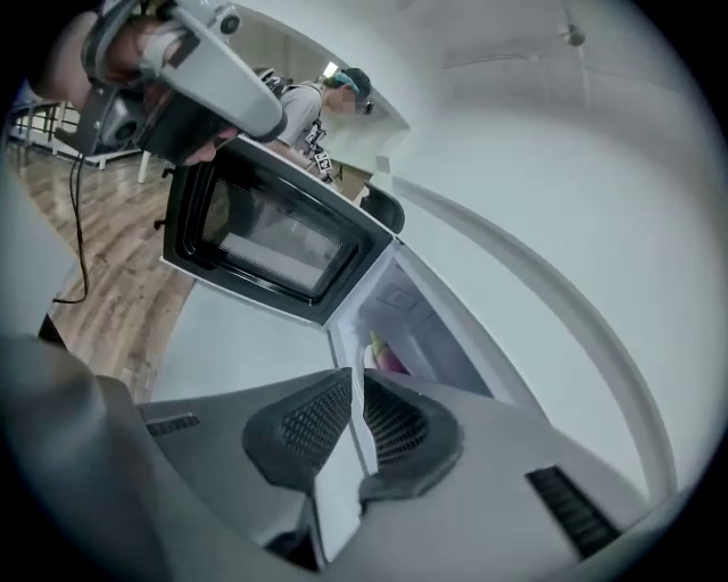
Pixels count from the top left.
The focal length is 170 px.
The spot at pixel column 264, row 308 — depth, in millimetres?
approx. 322 millimetres
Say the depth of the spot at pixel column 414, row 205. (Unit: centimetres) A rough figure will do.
approx. 182 centimetres
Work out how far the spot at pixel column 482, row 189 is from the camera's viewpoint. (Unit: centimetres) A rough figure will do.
approx. 111 centimetres
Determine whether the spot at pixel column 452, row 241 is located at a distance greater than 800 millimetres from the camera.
yes
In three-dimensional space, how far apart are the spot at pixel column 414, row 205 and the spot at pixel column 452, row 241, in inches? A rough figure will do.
approx. 28 inches
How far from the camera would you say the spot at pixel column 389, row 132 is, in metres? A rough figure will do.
approx. 2.20 metres
